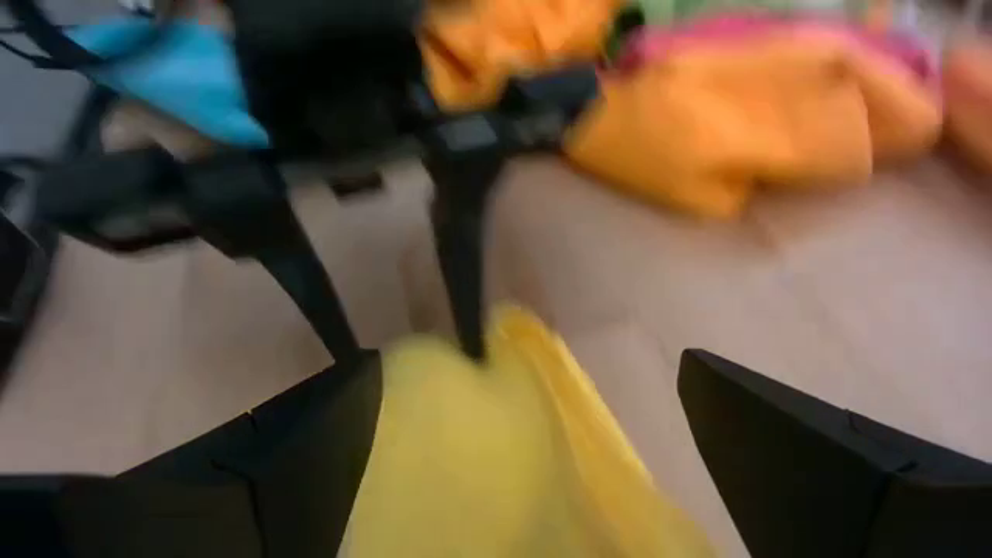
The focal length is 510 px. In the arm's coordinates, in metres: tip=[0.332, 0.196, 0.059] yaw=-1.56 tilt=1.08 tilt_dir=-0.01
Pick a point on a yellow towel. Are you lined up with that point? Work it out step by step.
Yellow towel: at (496, 450)
Spot straight below the gripper: (522, 480)
Error right in the picture ≈ -0.008 m
Error up in the picture ≈ 0.009 m
Picture right, in the arm's axes = (cos(yaw), sin(yaw)) = (cos(-1.56), sin(-1.56)) = (0.011, -1.000)
Picture up, in the arm's axes = (-sin(yaw), cos(yaw)) = (1.000, 0.011)
Move = error right × picture right + error up × picture up = -0.008 × (0.011, -1.000) + 0.009 × (1.000, 0.011) = (0.009, 0.008) m
Goal = tip + move = (0.332, 0.196) + (0.009, 0.008) = (0.341, 0.204) m
Length of the move = √(0.009² + 0.008²) = 0.012 m
Lined up (within 0.02 m)? 0.012 < 0.02, so yes
